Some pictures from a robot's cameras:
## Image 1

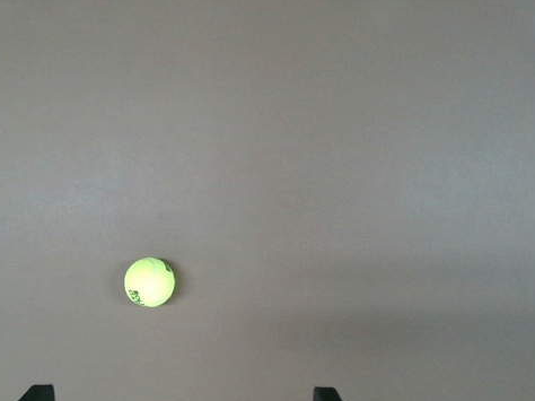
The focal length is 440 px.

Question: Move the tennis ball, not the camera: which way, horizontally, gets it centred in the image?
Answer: right

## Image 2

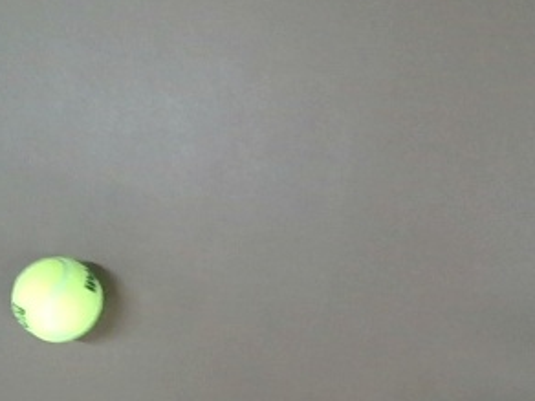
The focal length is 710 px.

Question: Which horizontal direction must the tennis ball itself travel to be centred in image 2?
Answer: right

